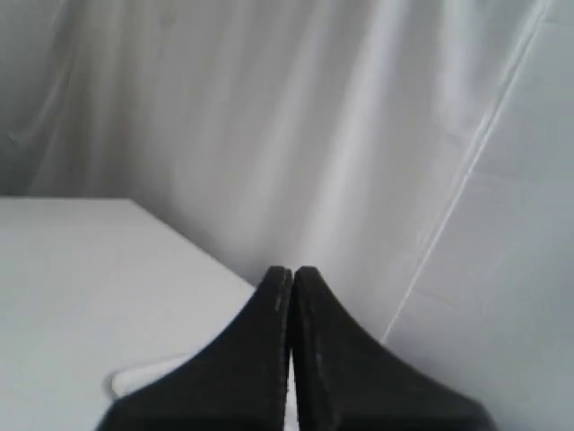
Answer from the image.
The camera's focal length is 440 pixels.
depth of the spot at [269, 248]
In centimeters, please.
Looks like 101.2 centimeters.
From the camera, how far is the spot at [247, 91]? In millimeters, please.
The spot at [247, 91] sits about 1027 millimeters away.
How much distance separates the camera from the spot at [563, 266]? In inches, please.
The depth is 27.2 inches.
